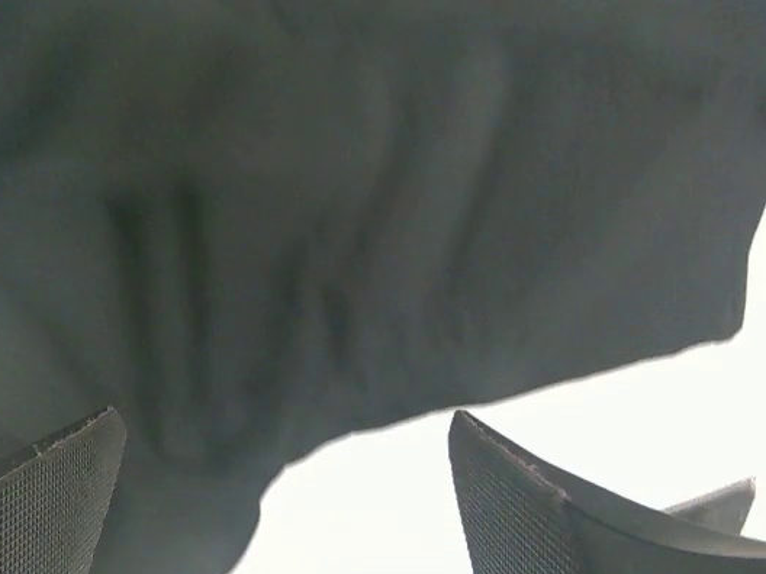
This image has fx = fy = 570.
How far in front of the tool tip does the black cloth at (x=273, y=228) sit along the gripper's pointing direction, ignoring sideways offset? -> approx. 4.8 inches
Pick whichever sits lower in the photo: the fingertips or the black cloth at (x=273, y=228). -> the fingertips
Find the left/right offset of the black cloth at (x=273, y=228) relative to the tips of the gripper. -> left 0.3 inches
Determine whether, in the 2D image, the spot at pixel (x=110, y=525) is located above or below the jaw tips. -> below
